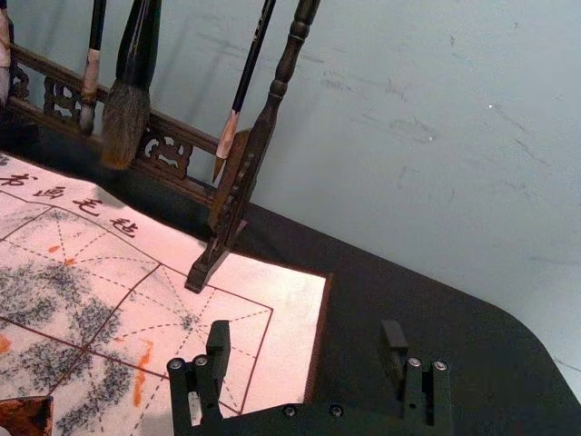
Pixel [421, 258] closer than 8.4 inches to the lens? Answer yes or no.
No
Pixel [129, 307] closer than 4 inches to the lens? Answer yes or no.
No
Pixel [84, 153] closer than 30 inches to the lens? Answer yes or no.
Yes
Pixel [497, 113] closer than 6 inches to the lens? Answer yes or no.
No
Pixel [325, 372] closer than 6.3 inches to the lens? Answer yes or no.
No
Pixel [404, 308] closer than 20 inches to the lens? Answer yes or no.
Yes
